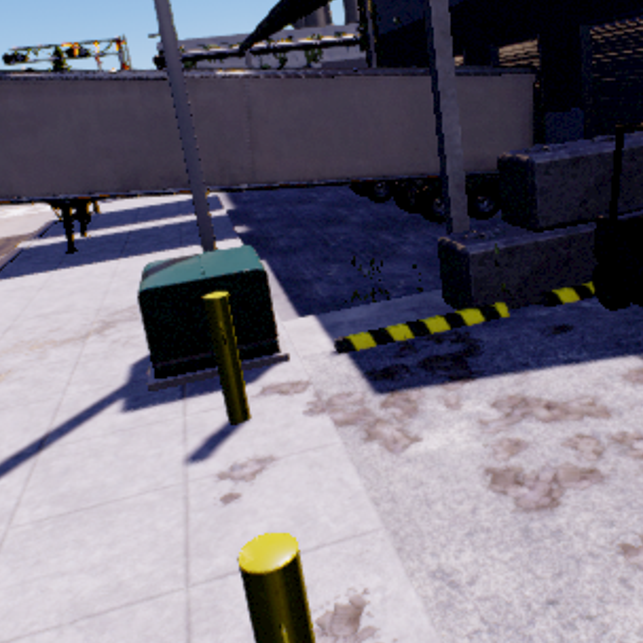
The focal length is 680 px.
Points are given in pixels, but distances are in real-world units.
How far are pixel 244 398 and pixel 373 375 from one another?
1.55 meters

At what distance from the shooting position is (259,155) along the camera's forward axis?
1639 centimetres

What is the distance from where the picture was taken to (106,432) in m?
6.63

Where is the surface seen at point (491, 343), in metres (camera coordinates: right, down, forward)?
(1.95, 0.24, 7.49)

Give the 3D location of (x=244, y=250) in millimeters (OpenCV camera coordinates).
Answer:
(-879, -879, 8276)

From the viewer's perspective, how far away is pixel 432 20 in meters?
8.34

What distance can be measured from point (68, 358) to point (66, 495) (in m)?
3.57

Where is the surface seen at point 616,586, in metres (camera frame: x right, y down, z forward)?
(1.70, 1.50, 3.81)

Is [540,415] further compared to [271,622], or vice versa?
[540,415]

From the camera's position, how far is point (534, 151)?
8.48 m

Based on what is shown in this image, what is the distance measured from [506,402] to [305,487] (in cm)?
211

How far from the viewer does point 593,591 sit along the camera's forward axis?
150 inches

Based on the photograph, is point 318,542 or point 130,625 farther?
point 318,542

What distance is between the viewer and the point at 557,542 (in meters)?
4.25

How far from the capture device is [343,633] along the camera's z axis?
3.72m

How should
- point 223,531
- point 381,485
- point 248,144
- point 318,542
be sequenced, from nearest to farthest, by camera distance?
point 318,542 < point 223,531 < point 381,485 < point 248,144

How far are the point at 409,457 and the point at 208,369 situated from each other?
2.82 meters

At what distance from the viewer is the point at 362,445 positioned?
19.2 feet

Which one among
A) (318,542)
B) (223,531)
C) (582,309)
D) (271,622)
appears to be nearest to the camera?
(271,622)

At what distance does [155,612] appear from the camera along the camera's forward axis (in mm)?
4175

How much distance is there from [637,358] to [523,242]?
2.40 meters

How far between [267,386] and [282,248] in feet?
31.4
